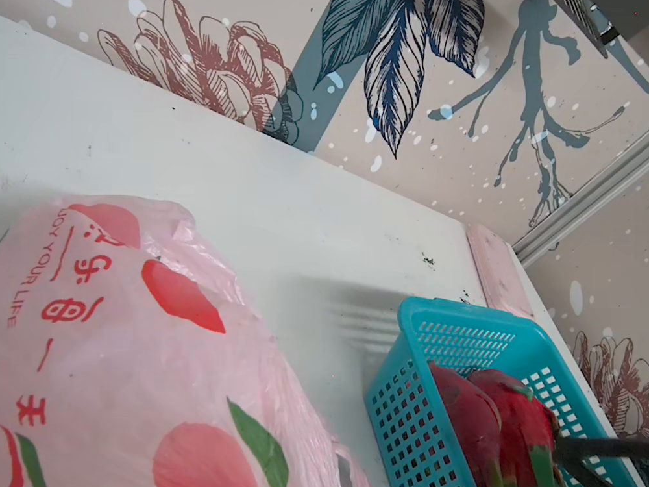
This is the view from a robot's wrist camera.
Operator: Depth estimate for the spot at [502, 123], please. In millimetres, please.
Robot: I'd say 741 millimetres.
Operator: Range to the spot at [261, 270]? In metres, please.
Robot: Roughly 0.458 metres from the viewpoint.
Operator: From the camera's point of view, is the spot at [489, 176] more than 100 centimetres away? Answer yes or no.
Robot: No.
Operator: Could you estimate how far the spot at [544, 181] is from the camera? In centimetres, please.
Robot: About 86.1 centimetres from the camera.
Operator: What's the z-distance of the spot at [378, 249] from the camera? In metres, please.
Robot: Estimated at 0.621 metres.
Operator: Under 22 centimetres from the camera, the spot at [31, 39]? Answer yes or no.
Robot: No.
